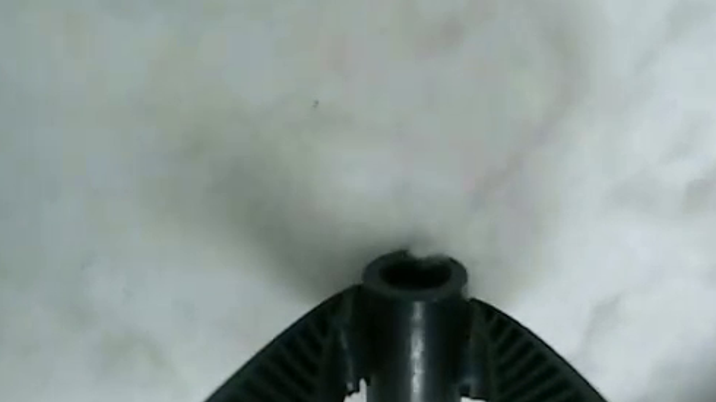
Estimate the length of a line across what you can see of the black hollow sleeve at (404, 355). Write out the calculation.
Actual size ≈ 2.0 cm
Endpoints: (361, 355), (462, 355)
Apparent size = 462 - 361 = 101 px
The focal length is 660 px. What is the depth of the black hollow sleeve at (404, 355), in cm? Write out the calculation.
Distance from the camera = focal length × actual size / apparent size = 660 × 2.0 / 101 = 13.1 cm
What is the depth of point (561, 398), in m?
0.10
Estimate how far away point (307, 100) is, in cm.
12.3
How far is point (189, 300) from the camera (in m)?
0.14
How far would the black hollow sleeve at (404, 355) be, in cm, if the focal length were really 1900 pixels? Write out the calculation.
Distance from the camera = focal length × actual size / apparent size = 1900 × 2.0 / 101 = 37.6 cm
